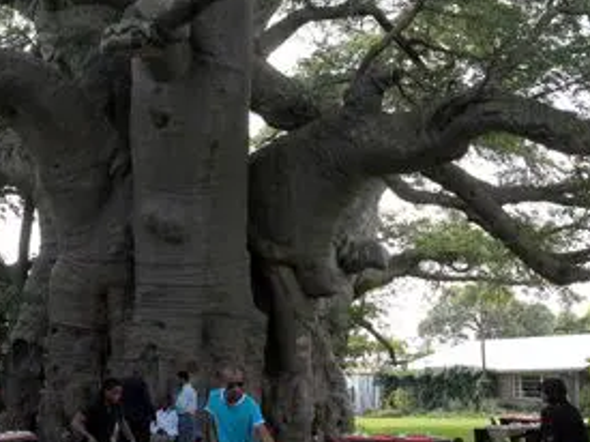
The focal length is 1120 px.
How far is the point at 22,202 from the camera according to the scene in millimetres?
18960

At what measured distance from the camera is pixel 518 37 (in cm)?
1232

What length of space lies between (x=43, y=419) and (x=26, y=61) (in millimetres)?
4652

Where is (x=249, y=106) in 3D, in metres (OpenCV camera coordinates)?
(-0.64, -1.61, 15.72)

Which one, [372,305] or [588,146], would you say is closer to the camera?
[588,146]

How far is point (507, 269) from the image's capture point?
23513mm

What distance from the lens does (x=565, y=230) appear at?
1851 cm

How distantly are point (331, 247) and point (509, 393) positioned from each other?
1407 inches

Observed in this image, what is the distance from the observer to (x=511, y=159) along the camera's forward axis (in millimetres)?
19744

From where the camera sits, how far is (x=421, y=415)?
158 ft

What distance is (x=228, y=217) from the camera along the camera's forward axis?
14658 mm

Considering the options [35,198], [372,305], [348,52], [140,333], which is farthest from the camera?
[372,305]

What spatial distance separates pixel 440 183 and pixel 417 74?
1.82 m

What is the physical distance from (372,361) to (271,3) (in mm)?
34523

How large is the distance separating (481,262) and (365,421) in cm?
1998

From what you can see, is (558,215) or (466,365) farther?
(466,365)

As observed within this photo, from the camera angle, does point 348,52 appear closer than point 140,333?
No

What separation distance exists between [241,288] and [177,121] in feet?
7.68

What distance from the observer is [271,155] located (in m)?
15.7

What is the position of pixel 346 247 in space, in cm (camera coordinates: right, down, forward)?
(81, 42, 1817)

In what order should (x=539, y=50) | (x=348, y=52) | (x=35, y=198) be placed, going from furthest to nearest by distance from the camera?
1. (x=348, y=52)
2. (x=35, y=198)
3. (x=539, y=50)

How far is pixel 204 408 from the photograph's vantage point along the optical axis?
13.5 meters

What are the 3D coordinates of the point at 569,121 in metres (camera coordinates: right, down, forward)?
(2.89, -1.07, 12.24)
